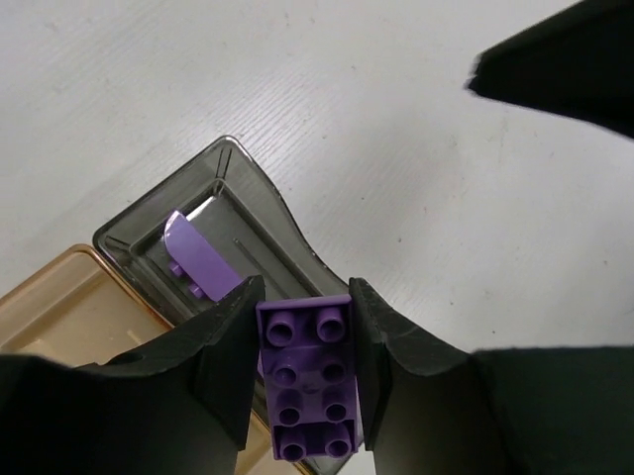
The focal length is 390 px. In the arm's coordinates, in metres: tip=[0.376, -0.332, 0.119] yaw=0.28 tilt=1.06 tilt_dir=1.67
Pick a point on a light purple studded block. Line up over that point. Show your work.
Light purple studded block: pixel (307, 348)
Where the gripper would land: (262, 290)
Offset right in the picture ≈ -0.004 m
Offset up in the picture ≈ -0.022 m
Picture right, in the arm's axes = (cos(yaw), sin(yaw)) = (cos(0.28), sin(0.28)) = (0.961, 0.276)
Picture up, in the arm's axes = (-sin(yaw), cos(yaw)) = (-0.276, 0.961)
Move = offset right · picture right + offset up · picture up = -0.004 · (0.961, 0.276) + (-0.022) · (-0.276, 0.961) = (0.002, -0.022) m
Goal = tip + move = (0.376, -0.332) + (0.002, -0.022) = (0.378, -0.354) m
Distance to move = √(0.002² + (-0.022)²) = 0.022 m
Lined up already (within 0.02 m)? 0.022 ≥ 0.02, so no
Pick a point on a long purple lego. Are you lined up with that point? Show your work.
Long purple lego: pixel (196, 259)
Where the gripper would land: (262, 290)
Offset right in the picture ≈ -0.041 m
Offset up in the picture ≈ 0.016 m
Picture right, in the arm's axes = (cos(yaw), sin(yaw)) = (cos(0.28), sin(0.28)) = (0.961, 0.276)
Picture up, in the arm's axes = (-sin(yaw), cos(yaw)) = (-0.276, 0.961)
Move = offset right · picture right + offset up · picture up = -0.041 · (0.961, 0.276) + 0.016 · (-0.276, 0.961) = (-0.044, 0.004) m
Goal = tip + move = (0.376, -0.332) + (-0.044, 0.004) = (0.332, -0.328) m
Distance to move = √((-0.044)² + 0.004²) = 0.044 m
Lined up (within 0.02 m)? 0.044 ≥ 0.02, so no
